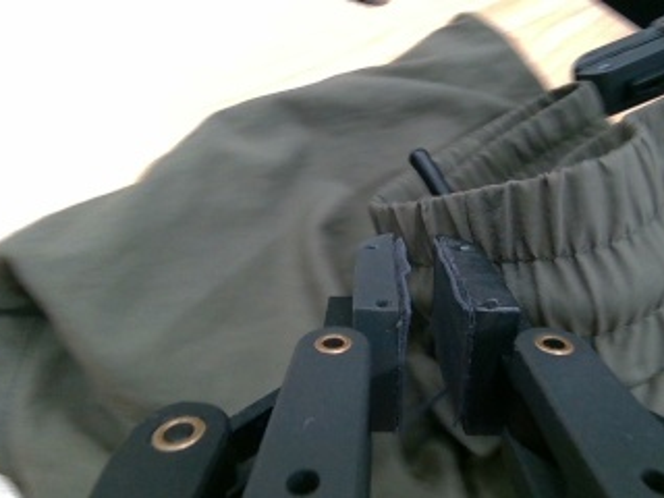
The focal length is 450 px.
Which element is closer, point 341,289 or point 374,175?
point 341,289

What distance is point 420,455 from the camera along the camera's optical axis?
0.134m

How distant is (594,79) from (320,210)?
0.128 metres

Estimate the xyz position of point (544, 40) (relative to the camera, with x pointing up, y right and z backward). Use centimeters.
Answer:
(17.1, 17.4, -35.2)

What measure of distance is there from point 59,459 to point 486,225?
0.400ft

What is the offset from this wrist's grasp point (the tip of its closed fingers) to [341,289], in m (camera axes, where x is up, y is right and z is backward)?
(-0.007, -0.017, -0.050)

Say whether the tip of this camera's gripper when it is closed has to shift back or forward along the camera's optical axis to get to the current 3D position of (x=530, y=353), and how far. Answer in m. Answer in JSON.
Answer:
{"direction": "back", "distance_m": 0.047}

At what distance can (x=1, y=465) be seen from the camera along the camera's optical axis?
11.0 centimetres

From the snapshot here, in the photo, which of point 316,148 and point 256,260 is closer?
point 256,260

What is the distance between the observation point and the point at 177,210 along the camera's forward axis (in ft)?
0.557

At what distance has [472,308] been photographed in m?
0.074

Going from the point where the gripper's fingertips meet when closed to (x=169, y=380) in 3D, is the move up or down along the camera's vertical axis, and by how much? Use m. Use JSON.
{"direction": "down", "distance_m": 0.029}

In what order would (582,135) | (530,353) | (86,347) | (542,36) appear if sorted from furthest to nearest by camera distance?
(542,36) → (582,135) → (86,347) → (530,353)

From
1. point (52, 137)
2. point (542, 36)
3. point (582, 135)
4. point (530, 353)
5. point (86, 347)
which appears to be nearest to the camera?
point (530, 353)

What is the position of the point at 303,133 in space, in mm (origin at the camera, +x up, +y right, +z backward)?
(51, -12, -202)

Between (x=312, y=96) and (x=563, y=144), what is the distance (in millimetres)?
110

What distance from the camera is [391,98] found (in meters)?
0.212

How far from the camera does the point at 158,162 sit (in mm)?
185

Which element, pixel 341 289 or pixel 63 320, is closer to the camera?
pixel 63 320

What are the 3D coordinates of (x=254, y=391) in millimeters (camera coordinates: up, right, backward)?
(-42, -22, -135)

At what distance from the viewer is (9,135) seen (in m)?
0.189

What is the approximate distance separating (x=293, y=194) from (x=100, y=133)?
87 millimetres

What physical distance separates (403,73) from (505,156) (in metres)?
0.087

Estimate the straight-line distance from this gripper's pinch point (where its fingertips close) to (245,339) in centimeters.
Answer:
6.3

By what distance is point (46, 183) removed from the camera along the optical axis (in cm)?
18.1

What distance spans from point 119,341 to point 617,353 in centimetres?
14.5

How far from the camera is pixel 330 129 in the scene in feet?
0.672
